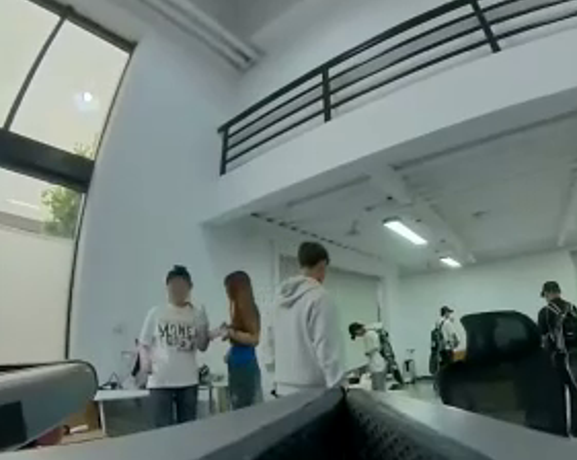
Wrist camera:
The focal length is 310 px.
Depth reading at the spot at pixel [350, 31], in feet? 9.6
Is the spot at pixel [417, 192] or is the spot at pixel [534, 372] the farther one from the camera? spot at pixel [417, 192]
Say how far the spot at pixel [417, 192] is from the spot at pixel [506, 335]. Give it in feet. 8.4
does the camera sit more than 2 ft from the spot at pixel [506, 335]
Answer yes or no. yes
The spot at pixel [522, 58] — depth, in feet? 4.7
From the viewpoint of this shot, is the spot at pixel [280, 77] under 6 ft away? Answer yes or no. no
depth from camera for the spot at pixel [152, 296]
Give it in feet. 9.2
Give the 3D distance separating the spot at pixel [534, 372] and the spot at pixel [350, 31]. Give it in feet. 11.1
